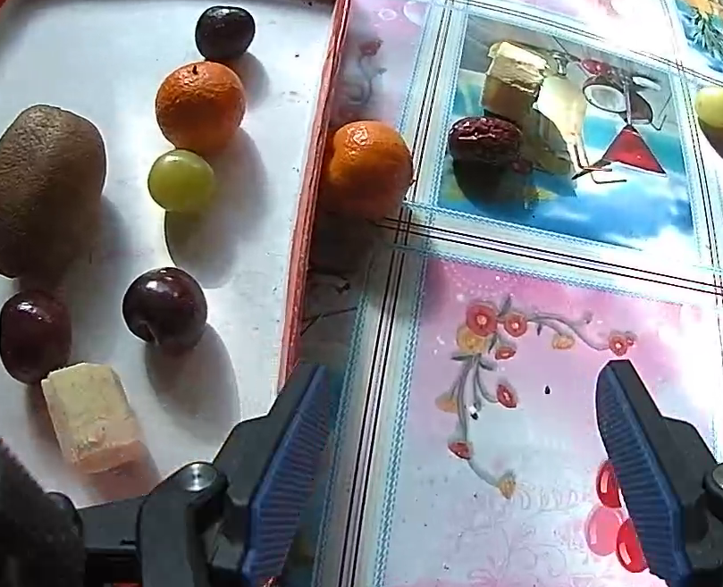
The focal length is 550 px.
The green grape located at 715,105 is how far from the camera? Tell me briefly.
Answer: The camera is 23.1 cm from the green grape located at 715,105.
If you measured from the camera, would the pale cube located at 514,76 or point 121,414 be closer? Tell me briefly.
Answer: Point 121,414, by the look of it.
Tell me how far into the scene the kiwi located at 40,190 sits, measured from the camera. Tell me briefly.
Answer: The depth is 16.3 cm.
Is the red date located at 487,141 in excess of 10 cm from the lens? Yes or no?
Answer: yes
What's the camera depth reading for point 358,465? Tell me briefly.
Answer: That's 17.1 cm.
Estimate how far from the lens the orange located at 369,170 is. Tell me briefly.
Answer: 17.9 cm from the camera.
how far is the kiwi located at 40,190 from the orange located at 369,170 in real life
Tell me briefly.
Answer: Close to 11.5 cm.
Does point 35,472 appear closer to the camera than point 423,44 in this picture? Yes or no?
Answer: yes
